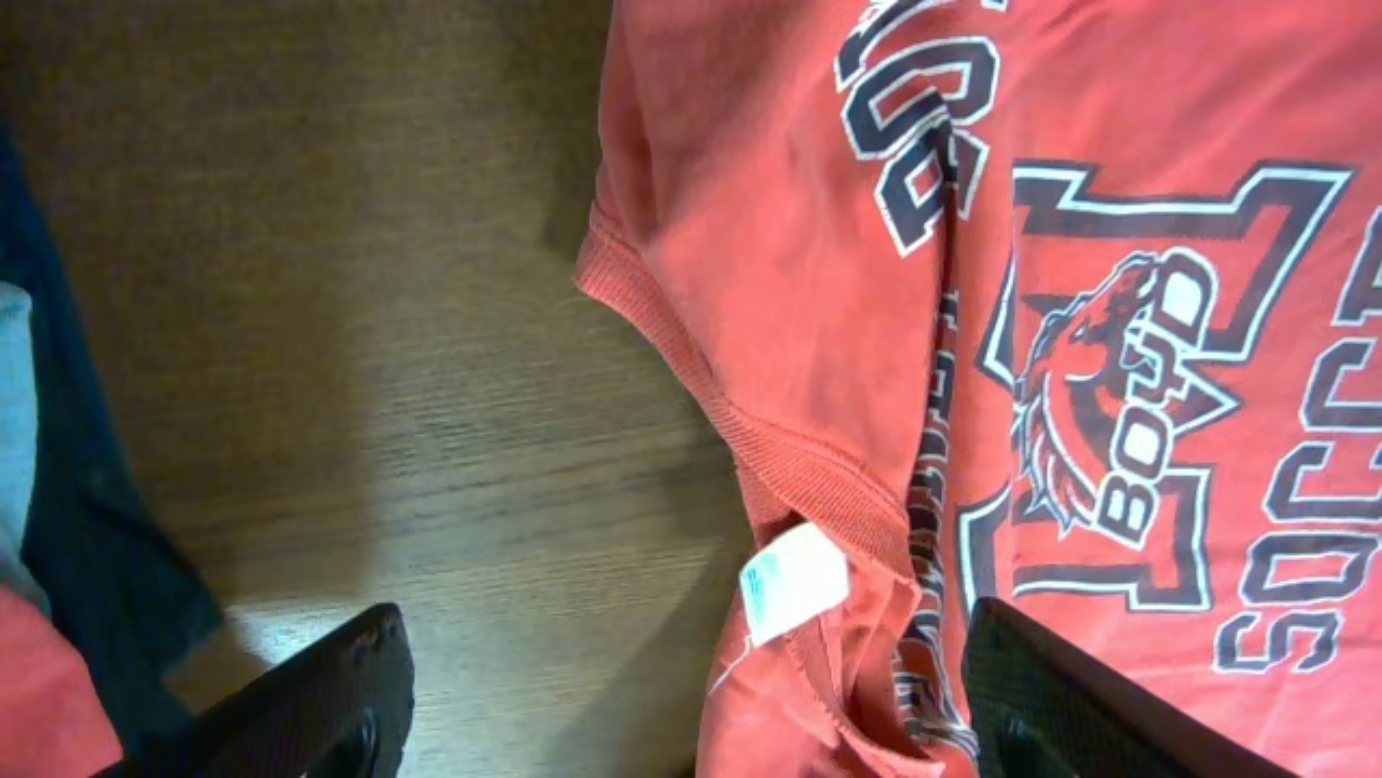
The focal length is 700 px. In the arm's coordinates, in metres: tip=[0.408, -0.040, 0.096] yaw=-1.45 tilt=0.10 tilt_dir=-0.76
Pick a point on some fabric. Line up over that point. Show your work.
Fabric: pixel (981, 249)
Where the gripper would land: (661, 363)
Error right in the picture: about 0.078 m
Error up in the picture: about 0.035 m
Picture right, in the arm's axes = (cos(yaw), sin(yaw)) = (cos(-1.45), sin(-1.45)) = (0.121, -0.993)
Picture up, in the arm's axes = (-sin(yaw), cos(yaw)) = (0.993, 0.121)
Move = error right * picture right + error up * picture up = 0.078 * (0.121, -0.993) + 0.035 * (0.993, 0.121) = (0.044, -0.073) m
New position = tip + move = (0.408, -0.040) + (0.044, -0.073) = (0.452, -0.113) m
Length of the move = sqrt(0.044^2 + (-0.073)^2) = 0.085 m
Already lined up (within 0.02 m)? 0.085 >= 0.02, so no
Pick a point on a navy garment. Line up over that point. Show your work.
Navy garment: pixel (137, 612)
Where the gripper would land: (661, 363)
Error right in the picture: about -0.141 m
Error up in the picture: about -0.059 m
Picture right, in the arm's axes = (cos(yaw), sin(yaw)) = (cos(-1.45), sin(-1.45)) = (0.121, -0.993)
Picture up, in the arm's axes = (-sin(yaw), cos(yaw)) = (0.993, 0.121)
Move = error right * picture right + error up * picture up = -0.141 * (0.121, -0.993) + (-0.059) * (0.993, 0.121) = (-0.076, 0.133) m
New position = tip + move = (0.408, -0.040) + (-0.076, 0.133) = (0.332, 0.093) m
Length of the move = sqrt((-0.076)^2 + 0.133^2) = 0.153 m
Already lined up (within 0.02 m)? 0.153 >= 0.02, so no
